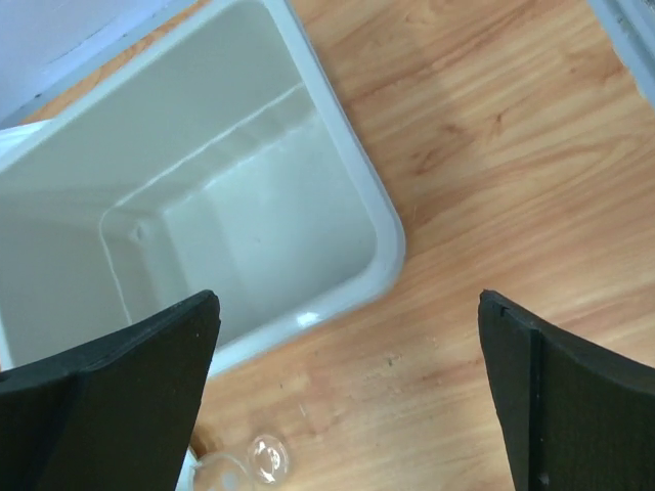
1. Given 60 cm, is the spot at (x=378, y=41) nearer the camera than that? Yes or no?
yes
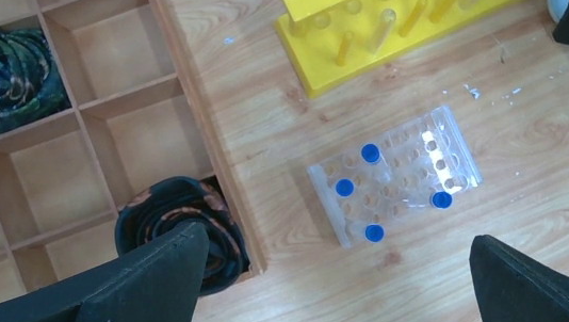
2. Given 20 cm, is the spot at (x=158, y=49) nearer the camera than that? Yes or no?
no
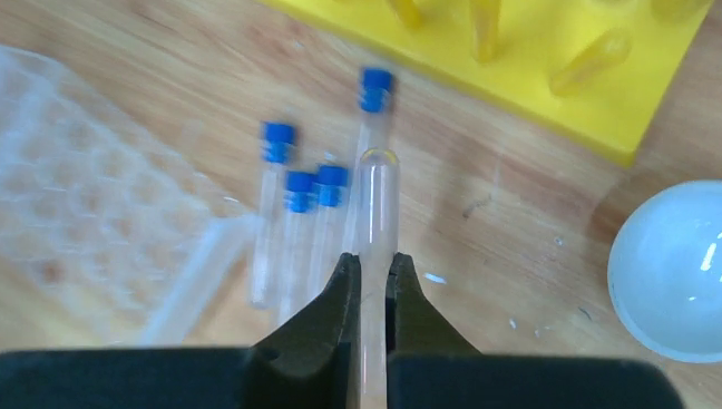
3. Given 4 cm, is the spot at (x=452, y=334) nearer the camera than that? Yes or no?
no
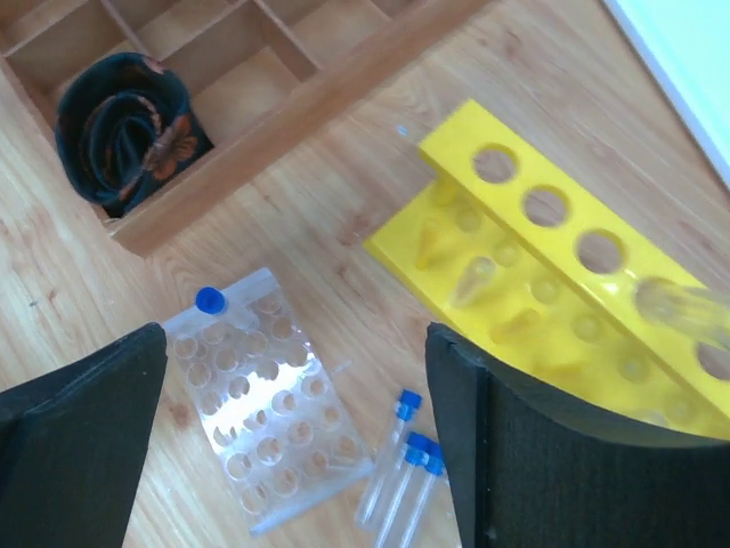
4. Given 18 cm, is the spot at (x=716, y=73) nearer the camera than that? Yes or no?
no
